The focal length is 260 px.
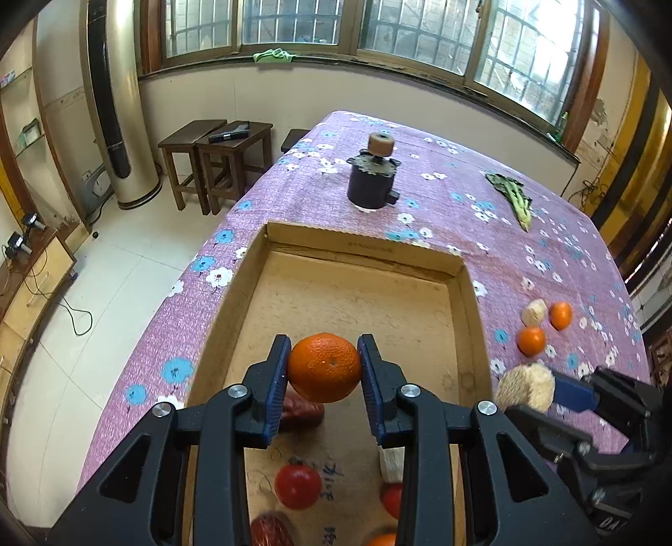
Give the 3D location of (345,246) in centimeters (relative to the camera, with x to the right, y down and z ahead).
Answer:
(2.0, -2.7, 24.3)

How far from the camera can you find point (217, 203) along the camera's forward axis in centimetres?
137.1

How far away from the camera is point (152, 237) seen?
4.164 feet

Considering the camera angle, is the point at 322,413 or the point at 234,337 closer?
the point at 322,413

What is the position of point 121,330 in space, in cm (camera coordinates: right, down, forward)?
(-93.8, 25.7, 91.1)

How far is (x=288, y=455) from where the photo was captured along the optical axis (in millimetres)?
144

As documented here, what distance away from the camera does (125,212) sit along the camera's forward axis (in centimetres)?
139.4

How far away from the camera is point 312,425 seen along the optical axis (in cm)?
15.1

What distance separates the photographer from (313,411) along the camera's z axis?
150 mm

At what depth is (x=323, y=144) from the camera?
1.401ft

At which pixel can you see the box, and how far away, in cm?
[470, 311], 20.8 cm

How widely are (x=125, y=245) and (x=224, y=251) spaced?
146.8cm

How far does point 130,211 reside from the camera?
140.1cm

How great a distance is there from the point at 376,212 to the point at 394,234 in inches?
1.97

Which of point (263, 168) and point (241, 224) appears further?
point (263, 168)

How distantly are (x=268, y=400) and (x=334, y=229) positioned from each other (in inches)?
7.02

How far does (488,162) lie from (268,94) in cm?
114.6
